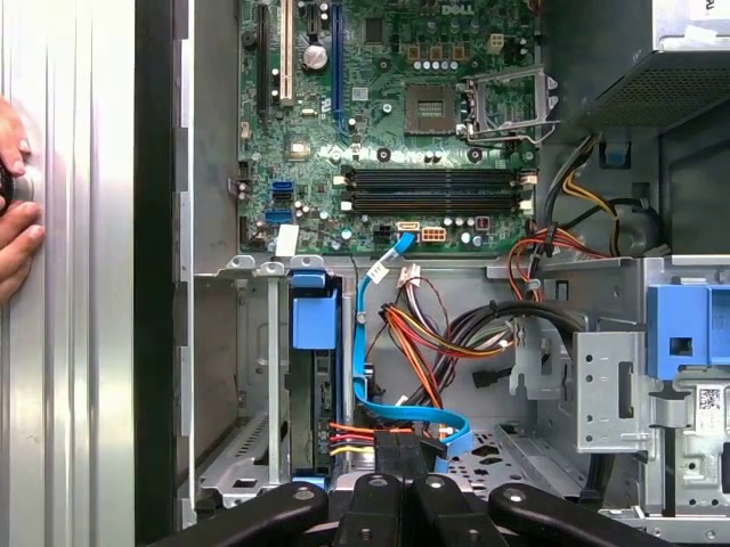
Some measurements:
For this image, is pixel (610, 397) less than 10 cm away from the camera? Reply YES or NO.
NO.

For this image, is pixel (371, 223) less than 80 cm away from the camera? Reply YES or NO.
YES.

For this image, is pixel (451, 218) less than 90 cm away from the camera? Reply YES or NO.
YES.

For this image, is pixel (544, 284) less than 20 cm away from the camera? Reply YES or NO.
NO.

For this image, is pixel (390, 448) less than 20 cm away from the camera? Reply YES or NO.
YES.

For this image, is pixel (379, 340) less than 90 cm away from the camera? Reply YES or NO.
YES.

